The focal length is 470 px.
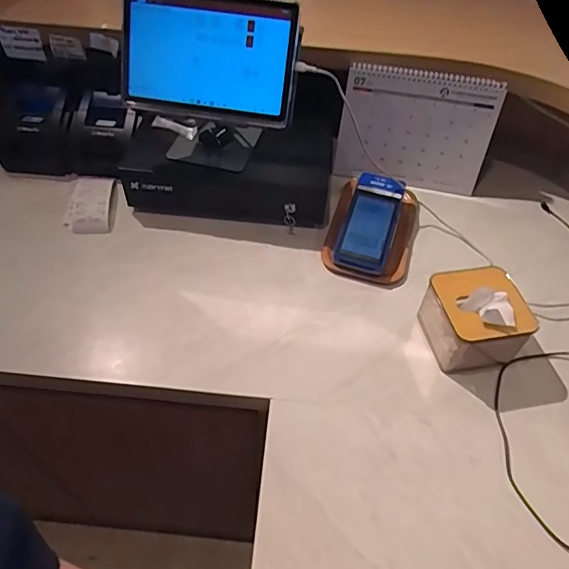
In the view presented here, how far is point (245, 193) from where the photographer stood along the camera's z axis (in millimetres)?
814

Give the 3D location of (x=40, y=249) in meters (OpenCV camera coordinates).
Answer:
(-0.395, -0.056, 0.769)

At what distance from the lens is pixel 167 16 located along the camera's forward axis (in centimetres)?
65.2

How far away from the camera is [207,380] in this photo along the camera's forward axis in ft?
2.043

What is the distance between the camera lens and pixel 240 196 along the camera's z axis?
2.674ft

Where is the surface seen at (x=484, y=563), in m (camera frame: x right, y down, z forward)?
(0.212, 0.295, 0.502)

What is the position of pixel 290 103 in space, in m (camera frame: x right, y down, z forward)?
(0.008, -0.262, 0.687)

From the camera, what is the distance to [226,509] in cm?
126.6

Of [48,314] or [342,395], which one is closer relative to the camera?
[342,395]

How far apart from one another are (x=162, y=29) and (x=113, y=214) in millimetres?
300

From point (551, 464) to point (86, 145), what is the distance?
86.6 centimetres

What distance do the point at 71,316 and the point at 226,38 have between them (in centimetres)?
45.3

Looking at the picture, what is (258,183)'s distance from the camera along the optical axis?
809 millimetres

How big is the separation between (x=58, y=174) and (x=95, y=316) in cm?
33.7

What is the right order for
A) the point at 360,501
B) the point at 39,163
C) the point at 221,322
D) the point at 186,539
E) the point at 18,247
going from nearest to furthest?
the point at 360,501
the point at 221,322
the point at 18,247
the point at 39,163
the point at 186,539

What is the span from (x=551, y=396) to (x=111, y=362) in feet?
1.939

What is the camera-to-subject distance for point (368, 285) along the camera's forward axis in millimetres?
735

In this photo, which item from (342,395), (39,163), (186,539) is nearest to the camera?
(342,395)

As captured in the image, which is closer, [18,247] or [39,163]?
[18,247]

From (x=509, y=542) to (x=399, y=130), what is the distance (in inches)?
25.45

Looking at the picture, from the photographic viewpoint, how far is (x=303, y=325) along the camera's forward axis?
69.1cm

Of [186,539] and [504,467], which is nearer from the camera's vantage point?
[504,467]

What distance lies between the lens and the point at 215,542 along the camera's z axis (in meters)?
1.283
